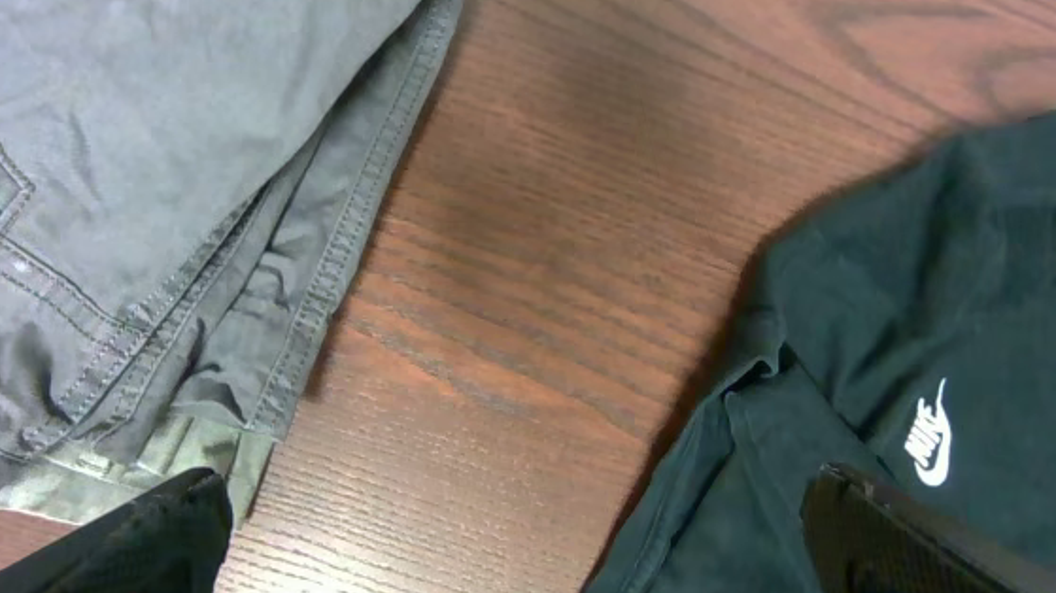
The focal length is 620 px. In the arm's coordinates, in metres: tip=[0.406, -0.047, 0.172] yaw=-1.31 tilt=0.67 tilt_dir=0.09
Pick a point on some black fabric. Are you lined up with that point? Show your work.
Black fabric: at (936, 289)
Going straight down, the gripper lands at: (459, 440)
Offset right in the picture ≈ 0.228 m
Offset up in the picture ≈ 0.073 m
Picture right, in the arm's axes = (cos(yaw), sin(yaw)) = (cos(-1.31), sin(-1.31)) = (0.258, -0.966)
Picture up, in the arm's axes = (-sin(yaw), cos(yaw)) = (0.966, 0.258)
Move = offset right × picture right + offset up × picture up = 0.228 × (0.258, -0.966) + 0.073 × (0.966, 0.258) = (0.129, -0.201) m
New position = tip + move = (0.406, -0.047) + (0.129, -0.201) = (0.535, -0.248) m
Length of the move = √(0.129² + (-0.201)²) = 0.239 m
Lined up (within 0.02 m)? 0.239 ≥ 0.02, so no
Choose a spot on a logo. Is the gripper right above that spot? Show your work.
Logo: at (926, 444)
Going straight down, the gripper lands at: (459, 440)
Offset right in the picture ≈ 0.220 m
Offset up in the picture ≈ -0.001 m
Picture right, in the arm's axes = (cos(yaw), sin(yaw)) = (cos(-1.31), sin(-1.31)) = (0.258, -0.966)
Picture up, in the arm's axes = (-sin(yaw), cos(yaw)) = (0.966, 0.258)
Move = offset right × picture right + offset up × picture up = 0.220 × (0.258, -0.966) + (-0.001) × (0.966, 0.258) = (0.056, -0.213) m
New position = tip + move = (0.406, -0.047) + (0.056, -0.213) = (0.462, -0.260) m
Length of the move = √(0.056² + (-0.213)²) = 0.220 m
Lined up (within 0.02 m)? 0.220 ≥ 0.02, so no
